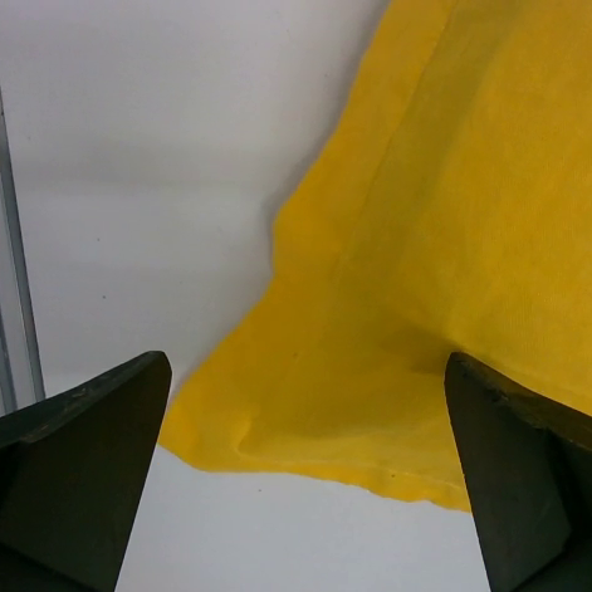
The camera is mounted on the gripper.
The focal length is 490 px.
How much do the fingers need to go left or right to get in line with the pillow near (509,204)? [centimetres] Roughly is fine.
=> right 7
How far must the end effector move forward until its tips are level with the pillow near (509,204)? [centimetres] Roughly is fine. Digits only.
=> 5
